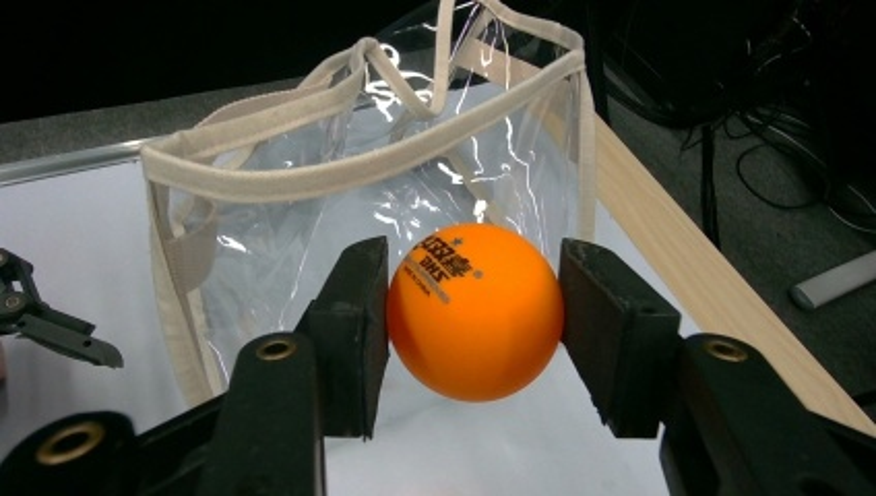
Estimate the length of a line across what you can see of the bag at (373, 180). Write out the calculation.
Actual span ≈ 21.9 cm
Opposite edges: (154, 264), (592, 98)
Apparent span = √((592 - 154)² + (264 - 98)²) = 468 px
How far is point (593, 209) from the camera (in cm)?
27.2
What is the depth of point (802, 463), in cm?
4.7
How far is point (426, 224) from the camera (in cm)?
38.4
